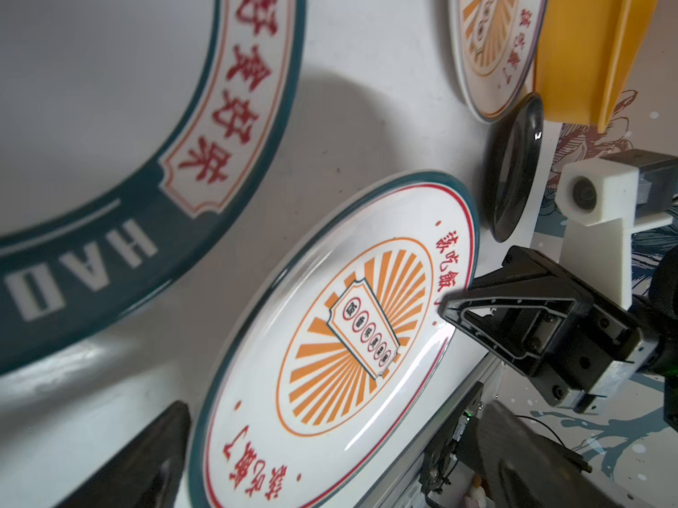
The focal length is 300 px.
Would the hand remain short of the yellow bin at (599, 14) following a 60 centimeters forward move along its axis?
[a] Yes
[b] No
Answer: b
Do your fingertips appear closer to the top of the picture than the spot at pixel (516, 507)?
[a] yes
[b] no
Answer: a
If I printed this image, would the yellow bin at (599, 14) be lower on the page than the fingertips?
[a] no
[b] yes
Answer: a
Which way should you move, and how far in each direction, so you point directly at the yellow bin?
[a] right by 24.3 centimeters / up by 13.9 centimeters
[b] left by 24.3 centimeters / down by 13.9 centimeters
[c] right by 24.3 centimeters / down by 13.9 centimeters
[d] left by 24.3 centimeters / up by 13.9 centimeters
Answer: a
